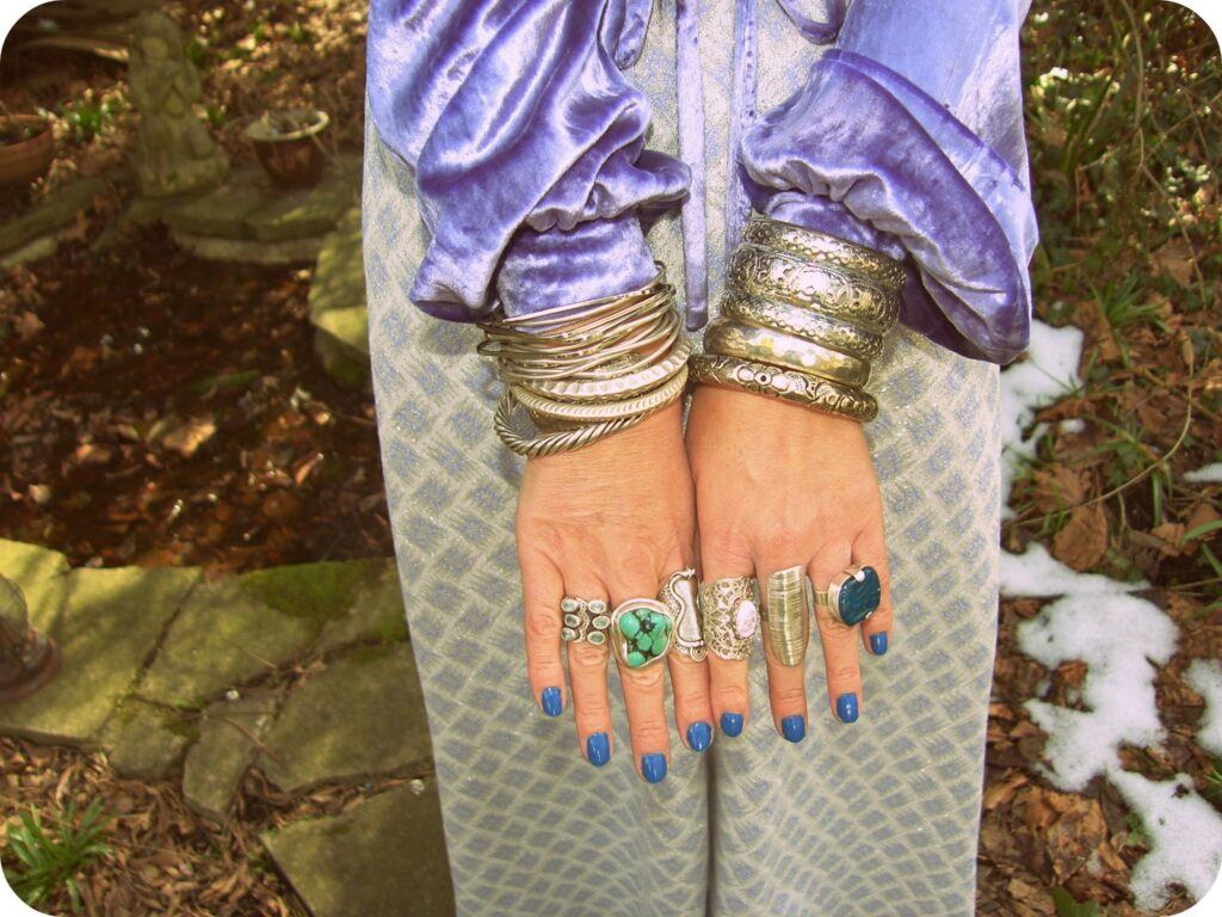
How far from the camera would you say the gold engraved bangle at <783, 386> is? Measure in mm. 605 millimetres
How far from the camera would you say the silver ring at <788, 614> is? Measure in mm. 614 millimetres
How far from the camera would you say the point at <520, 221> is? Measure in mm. 576 millimetres
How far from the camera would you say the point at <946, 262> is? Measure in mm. 594 millimetres
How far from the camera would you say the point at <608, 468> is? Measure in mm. 608 millimetres
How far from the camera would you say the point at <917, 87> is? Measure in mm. 588 millimetres
